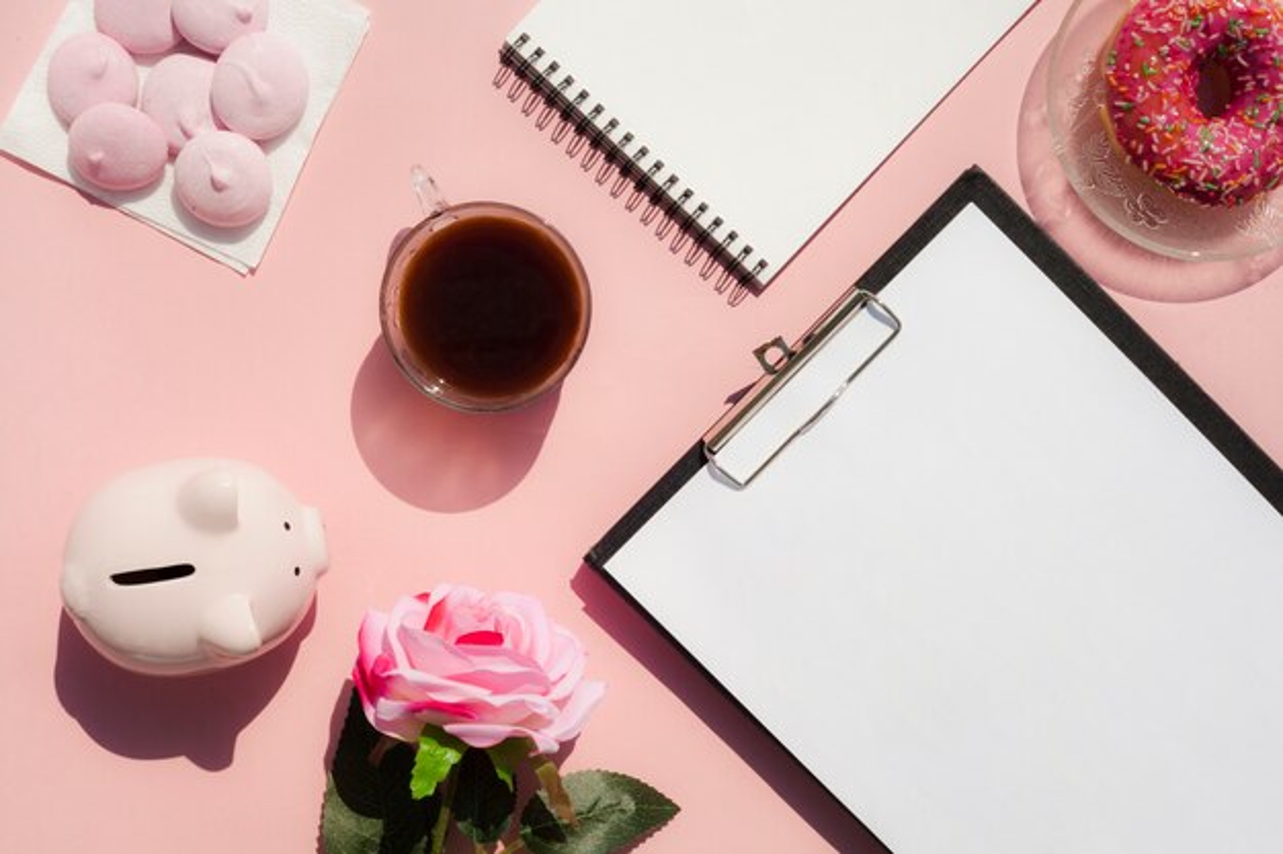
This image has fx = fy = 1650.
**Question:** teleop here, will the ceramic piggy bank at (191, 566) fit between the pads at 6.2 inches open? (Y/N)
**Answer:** Y

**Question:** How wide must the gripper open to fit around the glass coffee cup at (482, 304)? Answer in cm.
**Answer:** approx. 8.7 centimeters

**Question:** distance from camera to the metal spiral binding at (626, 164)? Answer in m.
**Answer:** approx. 0.711 meters

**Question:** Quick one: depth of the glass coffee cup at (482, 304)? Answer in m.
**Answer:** approx. 0.682 meters

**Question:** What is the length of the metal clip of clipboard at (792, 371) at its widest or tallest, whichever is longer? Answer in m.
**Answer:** approx. 0.099 meters

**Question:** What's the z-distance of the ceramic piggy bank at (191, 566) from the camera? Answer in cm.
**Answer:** approx. 62.4 centimeters

